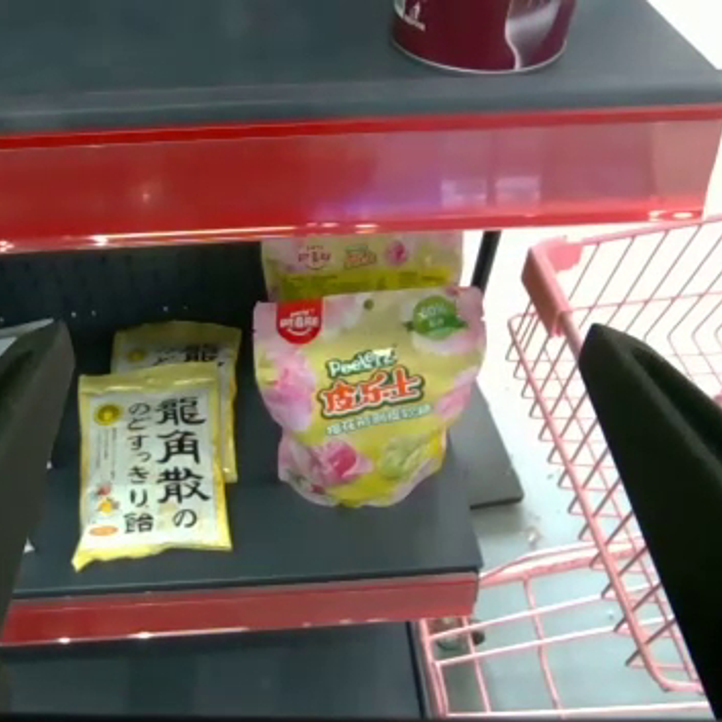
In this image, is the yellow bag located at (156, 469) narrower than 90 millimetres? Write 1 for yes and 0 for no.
0

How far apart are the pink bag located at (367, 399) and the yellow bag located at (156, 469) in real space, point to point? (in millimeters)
roughly 199 millimetres

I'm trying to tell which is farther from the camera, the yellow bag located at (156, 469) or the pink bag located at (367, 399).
That's the yellow bag.

